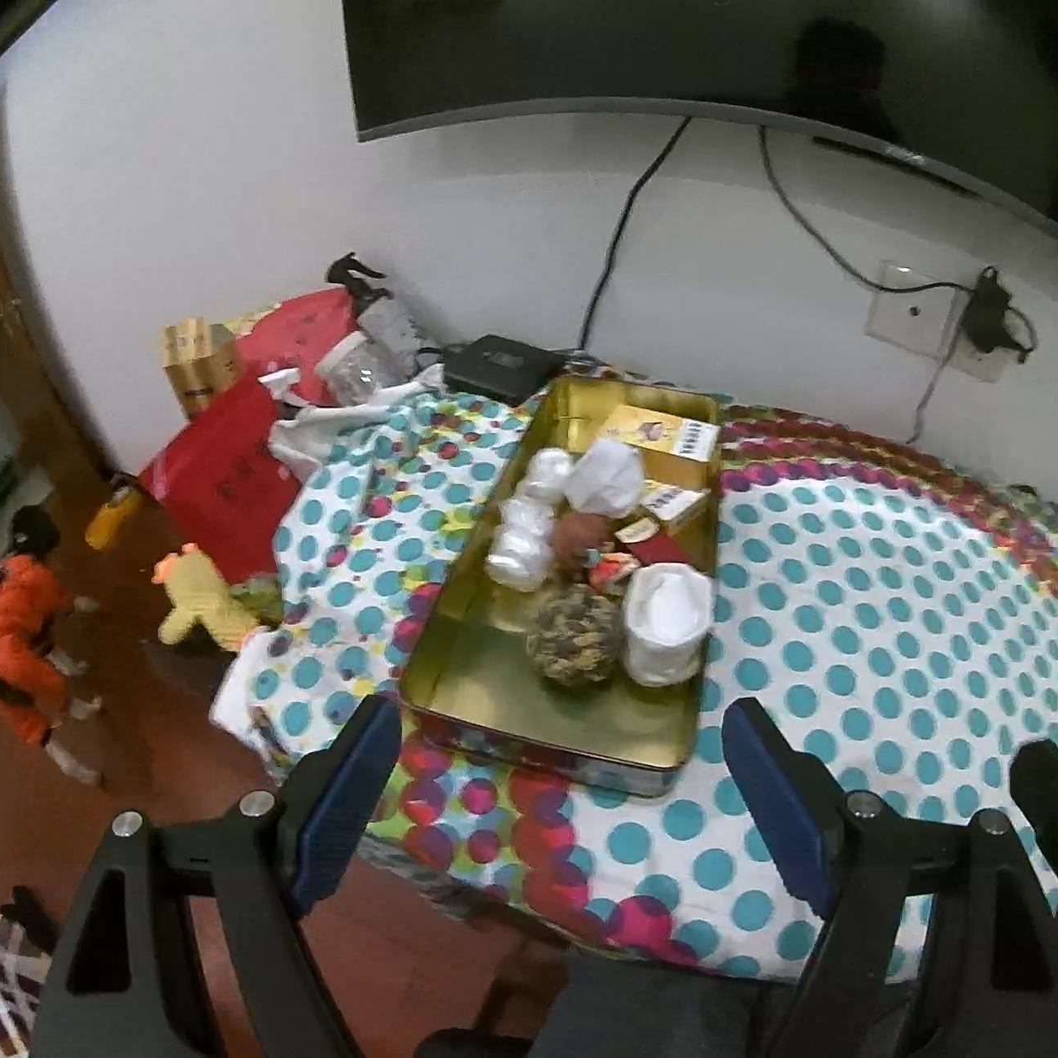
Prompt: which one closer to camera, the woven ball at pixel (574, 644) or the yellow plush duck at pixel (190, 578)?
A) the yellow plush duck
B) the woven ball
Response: B

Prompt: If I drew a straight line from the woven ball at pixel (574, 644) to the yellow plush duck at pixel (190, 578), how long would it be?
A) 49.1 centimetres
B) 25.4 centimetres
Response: A

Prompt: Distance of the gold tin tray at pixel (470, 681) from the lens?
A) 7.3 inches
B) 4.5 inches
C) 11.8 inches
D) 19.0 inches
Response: C

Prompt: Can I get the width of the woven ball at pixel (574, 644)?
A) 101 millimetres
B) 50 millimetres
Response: B

